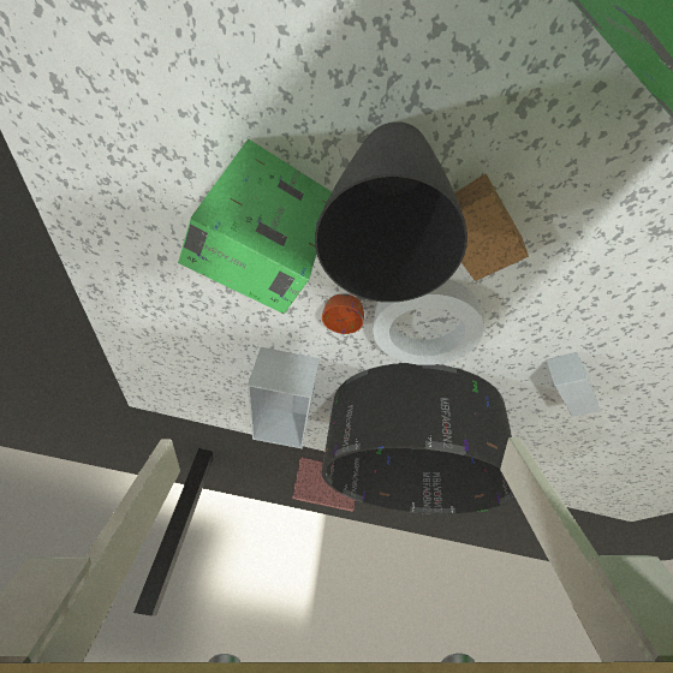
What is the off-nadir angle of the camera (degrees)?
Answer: 50°.
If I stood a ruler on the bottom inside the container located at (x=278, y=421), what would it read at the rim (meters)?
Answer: 0.057 metres.
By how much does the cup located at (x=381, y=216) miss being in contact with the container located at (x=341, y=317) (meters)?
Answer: 0.109 metres.
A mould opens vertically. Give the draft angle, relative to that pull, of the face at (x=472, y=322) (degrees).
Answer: 90°.
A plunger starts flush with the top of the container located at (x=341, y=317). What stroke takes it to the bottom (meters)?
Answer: 0.017 metres.
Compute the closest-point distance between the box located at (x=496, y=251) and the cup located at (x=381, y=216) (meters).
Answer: 0.018 metres.
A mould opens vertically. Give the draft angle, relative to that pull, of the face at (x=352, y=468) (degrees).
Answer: 0°.
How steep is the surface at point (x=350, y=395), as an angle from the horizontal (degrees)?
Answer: 89°.
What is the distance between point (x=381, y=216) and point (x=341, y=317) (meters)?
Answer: 0.149 metres.
